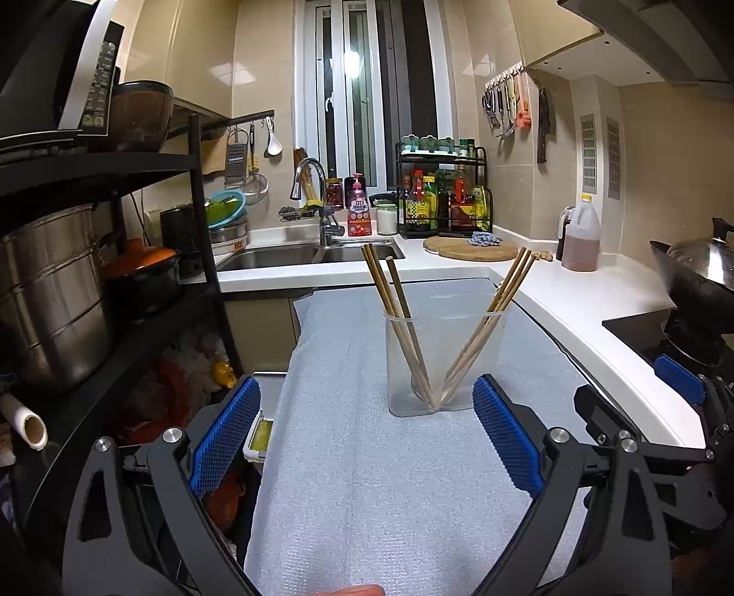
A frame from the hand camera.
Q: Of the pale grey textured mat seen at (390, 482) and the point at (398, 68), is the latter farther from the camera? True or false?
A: True
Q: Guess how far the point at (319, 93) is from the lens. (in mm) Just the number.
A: 1133
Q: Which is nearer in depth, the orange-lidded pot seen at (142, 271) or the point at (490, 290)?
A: orange-lidded pot seen at (142, 271)
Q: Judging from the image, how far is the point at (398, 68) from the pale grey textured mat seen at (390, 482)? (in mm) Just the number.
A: 1576
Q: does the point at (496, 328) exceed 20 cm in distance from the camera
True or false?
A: True
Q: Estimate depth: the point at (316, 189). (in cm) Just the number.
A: 125.7
